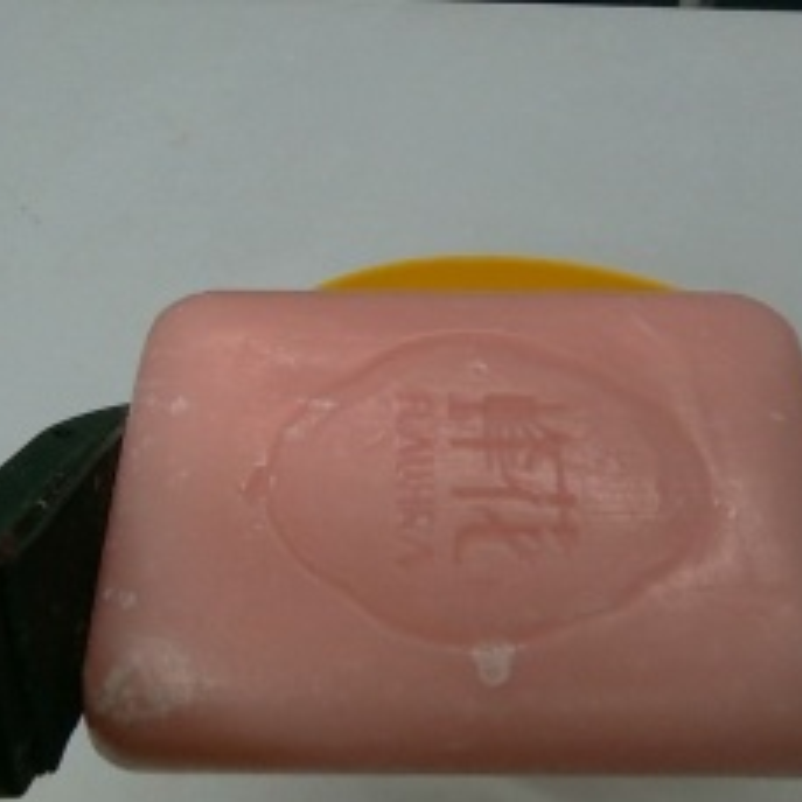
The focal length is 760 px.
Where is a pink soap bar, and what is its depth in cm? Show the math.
Pixel: (481, 551)
Endpoints: (486, 767), (490, 295)
Apparent size = sqrt((490 - 486)^2 + (767 - 295)^2) = 472 px
Real size ≈ 4.8 cm
Depth = focal length * real size / apparent size = 760 * 4.8 / 472 = 7.7 cm
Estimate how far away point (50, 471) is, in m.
0.077
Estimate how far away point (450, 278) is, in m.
0.182
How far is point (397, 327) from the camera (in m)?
0.084
